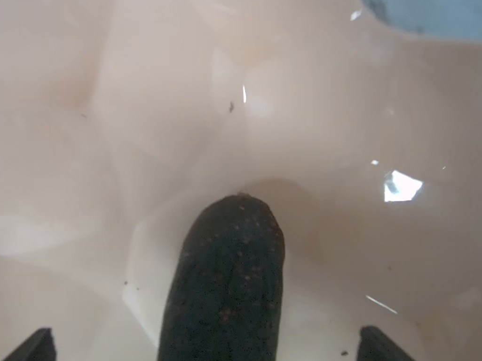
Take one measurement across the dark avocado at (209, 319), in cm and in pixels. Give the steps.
Actual span ≈ 4.2 cm
Endpoints: (163, 314), (279, 329)
Apparent span = √((279 - 163)² + (329 - 314)²) = 117 px
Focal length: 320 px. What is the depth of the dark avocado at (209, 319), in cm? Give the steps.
Depth = focal length × actual span / apparent span = 320 × 4.2 / 117 = 11.5 cm
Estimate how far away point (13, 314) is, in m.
0.126
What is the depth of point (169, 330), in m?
0.116
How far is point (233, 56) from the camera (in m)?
0.131
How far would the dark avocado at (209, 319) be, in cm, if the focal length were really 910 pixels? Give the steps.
Depth = focal length × actual span / apparent span = 910 × 4.2 / 117 = 32.7 cm
